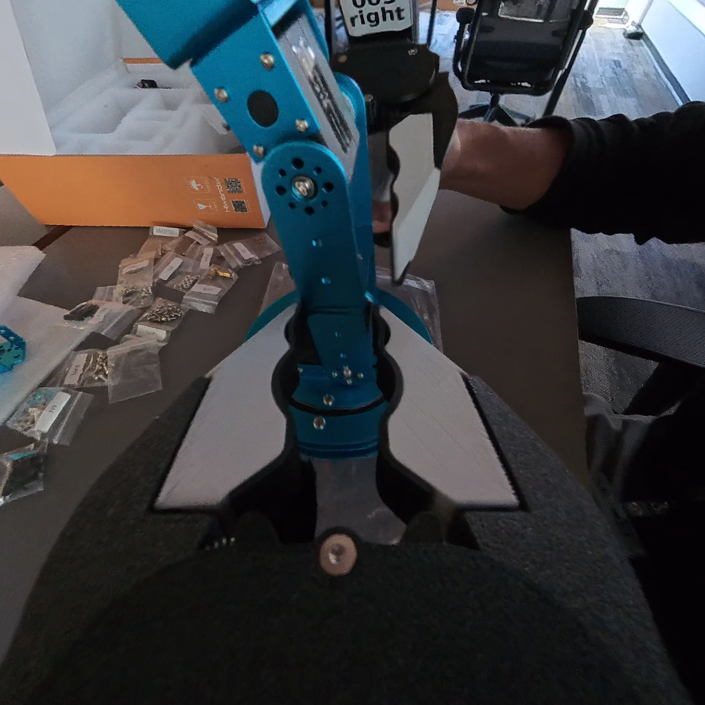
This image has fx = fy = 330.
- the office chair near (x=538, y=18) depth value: 152.3 cm
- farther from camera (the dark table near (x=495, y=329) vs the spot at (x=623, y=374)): the spot at (x=623, y=374)
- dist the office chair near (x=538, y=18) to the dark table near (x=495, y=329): 210.4 cm
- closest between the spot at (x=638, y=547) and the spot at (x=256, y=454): the spot at (x=256, y=454)
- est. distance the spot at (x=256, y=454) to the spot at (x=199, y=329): 27.1 cm
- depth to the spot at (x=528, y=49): 160.5 cm
